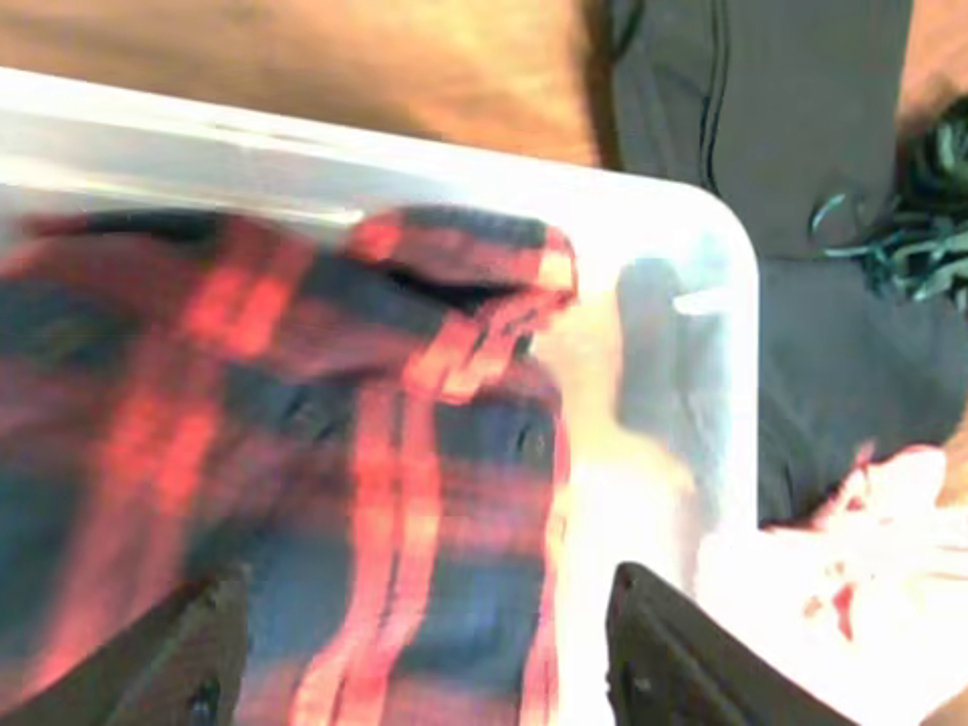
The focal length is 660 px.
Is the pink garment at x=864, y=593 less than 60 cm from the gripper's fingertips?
Yes

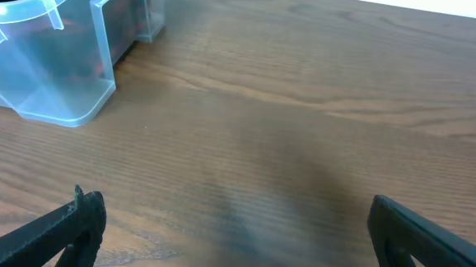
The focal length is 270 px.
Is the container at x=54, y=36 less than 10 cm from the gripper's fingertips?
No

